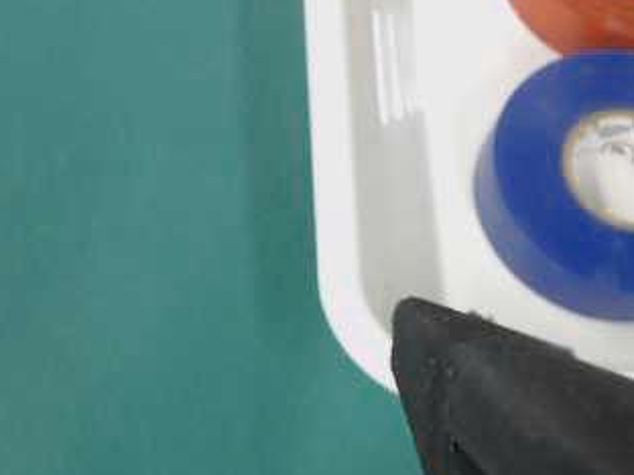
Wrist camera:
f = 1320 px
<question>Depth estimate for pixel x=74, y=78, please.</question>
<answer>It's about 0.367 meters away.</answer>
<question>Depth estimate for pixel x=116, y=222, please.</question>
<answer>It's about 0.349 meters away.</answer>
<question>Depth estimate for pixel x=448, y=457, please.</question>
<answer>It's about 0.138 meters away.</answer>
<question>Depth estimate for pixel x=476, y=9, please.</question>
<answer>It's about 0.402 meters away.</answer>
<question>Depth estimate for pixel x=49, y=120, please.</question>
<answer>It's about 0.360 meters away.</answer>
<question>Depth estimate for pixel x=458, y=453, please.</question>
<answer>It's about 0.135 meters away.</answer>
